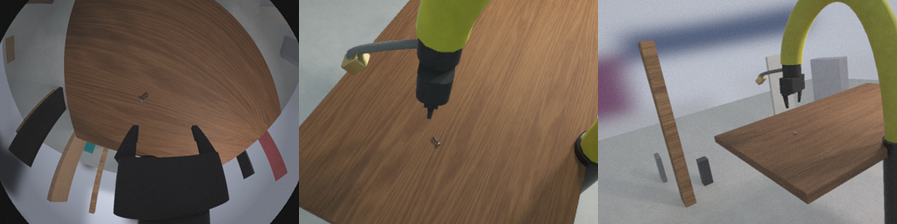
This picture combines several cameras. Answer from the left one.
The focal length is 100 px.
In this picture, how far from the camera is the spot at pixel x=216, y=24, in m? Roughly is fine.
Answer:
0.11 metres
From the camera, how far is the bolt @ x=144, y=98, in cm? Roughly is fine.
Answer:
23 centimetres
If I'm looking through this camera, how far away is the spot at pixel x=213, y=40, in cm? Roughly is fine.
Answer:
14 centimetres
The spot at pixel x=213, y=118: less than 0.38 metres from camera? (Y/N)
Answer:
Y
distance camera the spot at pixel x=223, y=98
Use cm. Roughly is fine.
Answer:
22 centimetres
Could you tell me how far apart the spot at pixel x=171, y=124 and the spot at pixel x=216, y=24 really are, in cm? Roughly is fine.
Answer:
27 centimetres
